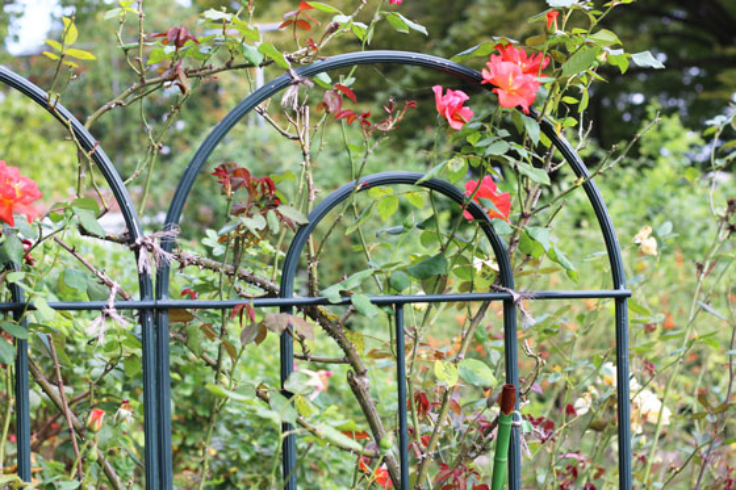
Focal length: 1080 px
measured distance the pink rose flower located at (490, 196) to the green leaf located at (346, 285) (cm) = 21
the pink flower blossom located at (510, 83) depth (cm) = 116
direct distance the curved metal tube located at (460, 75)–the vertical metal fence bar located at (21, 394) (cm) = 60
Euclidean distance the pink flower blossom located at (510, 83) to point (250, 36) (cm) = 28
camera range to the curved metal tube located at (460, 75) (cm) = 124
